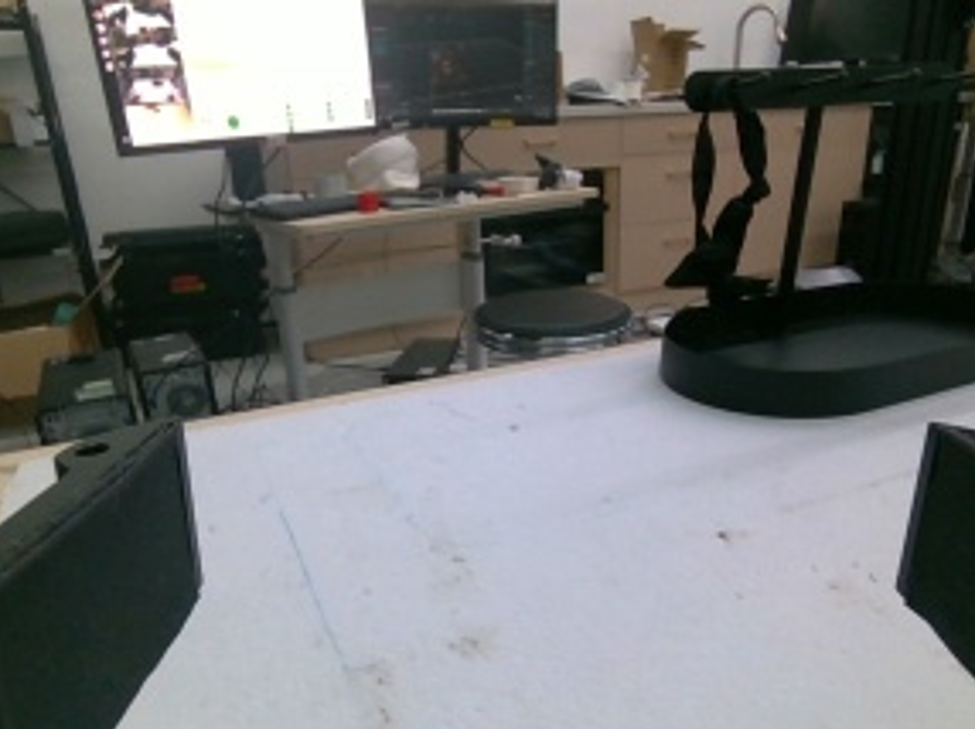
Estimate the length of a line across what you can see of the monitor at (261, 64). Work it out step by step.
Actual span ≈ 58.4 cm
Edge pixels: (102, 78), (367, 55)
Span in pixels = √((367 - 102)² + (78 - 55)²) = 266 px
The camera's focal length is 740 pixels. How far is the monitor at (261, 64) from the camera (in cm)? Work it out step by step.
Depth = focal length × actual span / span in pixels = 740 × 58.4 / 266 = 162.5 cm
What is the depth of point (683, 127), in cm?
296.5
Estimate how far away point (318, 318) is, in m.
1.94
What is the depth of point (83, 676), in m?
0.07
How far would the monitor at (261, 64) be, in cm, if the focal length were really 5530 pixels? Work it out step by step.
Depth = focal length × actual span / span in pixels = 5530 × 58.4 / 266 = 1214.1 cm
